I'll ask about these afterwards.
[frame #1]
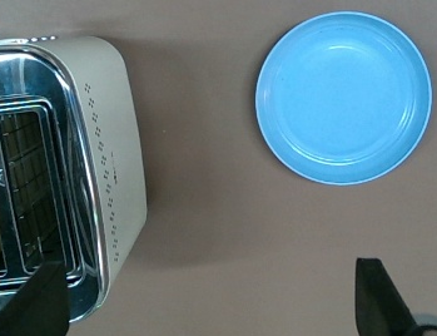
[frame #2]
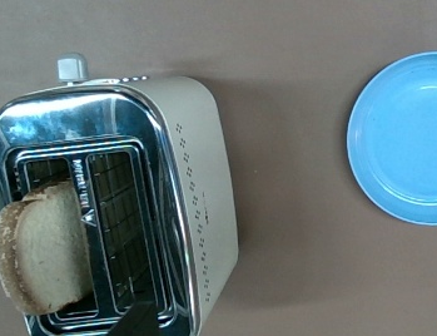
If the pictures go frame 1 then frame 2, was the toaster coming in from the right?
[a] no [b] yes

[a]

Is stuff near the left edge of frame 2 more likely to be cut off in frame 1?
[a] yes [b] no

[a]

